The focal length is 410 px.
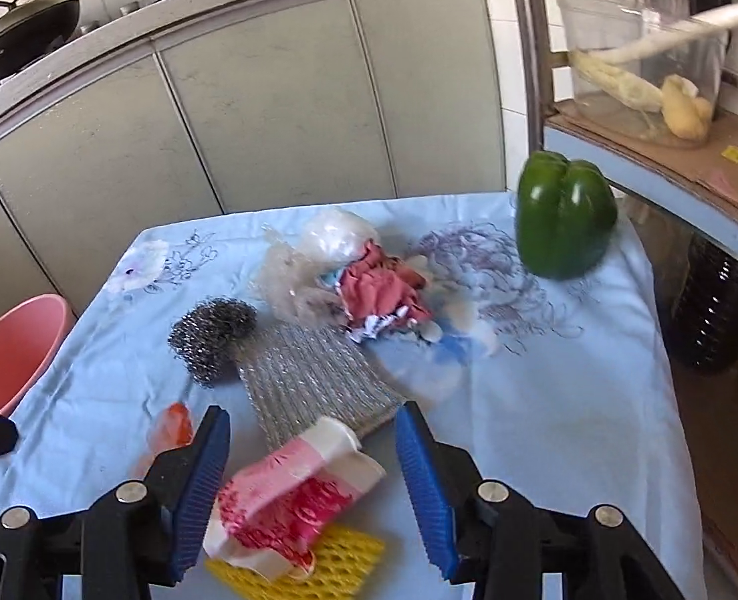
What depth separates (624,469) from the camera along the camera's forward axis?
0.571ft

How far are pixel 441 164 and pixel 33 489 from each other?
1027 millimetres

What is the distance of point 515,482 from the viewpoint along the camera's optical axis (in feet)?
0.612

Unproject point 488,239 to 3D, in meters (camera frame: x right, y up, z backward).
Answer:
(0.099, 0.049, -0.326)

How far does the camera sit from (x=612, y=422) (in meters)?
0.196

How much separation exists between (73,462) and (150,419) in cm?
7.5

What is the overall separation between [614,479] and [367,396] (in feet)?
0.488

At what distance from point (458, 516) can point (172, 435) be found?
154 millimetres

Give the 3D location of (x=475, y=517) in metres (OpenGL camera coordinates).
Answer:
(0.024, -0.045, -0.076)

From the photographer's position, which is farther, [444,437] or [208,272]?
[208,272]

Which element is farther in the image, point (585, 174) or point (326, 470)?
point (585, 174)

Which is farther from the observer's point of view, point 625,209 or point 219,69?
point 219,69

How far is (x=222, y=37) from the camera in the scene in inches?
23.57

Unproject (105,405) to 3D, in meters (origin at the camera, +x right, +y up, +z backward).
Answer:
(-0.204, -0.084, -0.267)

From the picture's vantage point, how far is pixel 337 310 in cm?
25.3

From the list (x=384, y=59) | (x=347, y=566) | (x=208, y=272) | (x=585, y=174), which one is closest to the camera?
(x=347, y=566)

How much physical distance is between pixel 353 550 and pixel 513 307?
18.8 cm

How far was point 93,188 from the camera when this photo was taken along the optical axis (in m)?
0.619

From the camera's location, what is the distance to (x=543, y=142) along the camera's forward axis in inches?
18.23

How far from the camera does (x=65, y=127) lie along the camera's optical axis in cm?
53.2

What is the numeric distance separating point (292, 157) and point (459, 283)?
61.1 centimetres

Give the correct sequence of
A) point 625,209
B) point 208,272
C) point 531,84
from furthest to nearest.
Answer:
point 625,209 > point 531,84 > point 208,272

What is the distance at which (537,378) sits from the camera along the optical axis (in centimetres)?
23.1
